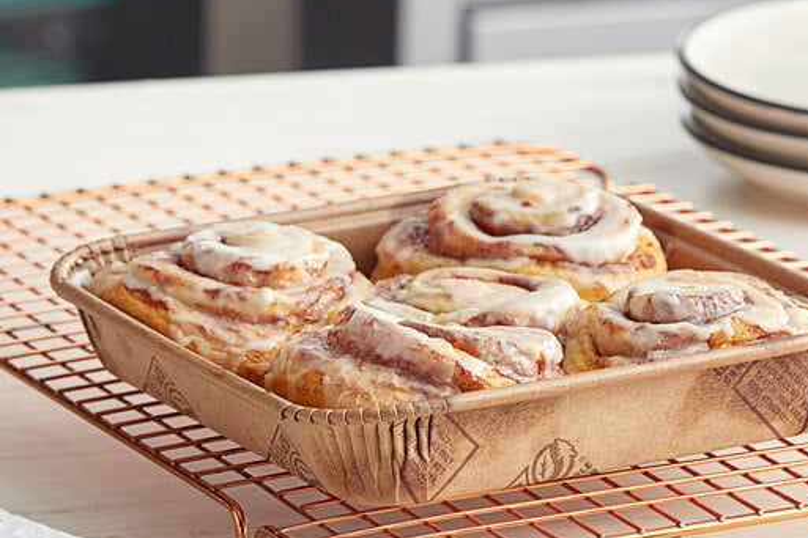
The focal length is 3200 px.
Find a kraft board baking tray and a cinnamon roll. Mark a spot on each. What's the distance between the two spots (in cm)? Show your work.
Kraft board baking tray: pixel (492, 416), depth: about 92.8 cm
Cinnamon roll: pixel (404, 361), depth: about 94.0 cm
Gap across the image: about 3.0 cm
Depth gap = 94.0 - 92.8 = 1.2 cm
Total distance = sqrt(gap across the image^2 + depth gap^2) = sqrt(3.0^2 + 1.2^2) = 3.2 cm
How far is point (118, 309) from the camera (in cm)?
101.3
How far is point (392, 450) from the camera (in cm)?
91.7
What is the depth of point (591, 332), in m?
0.982
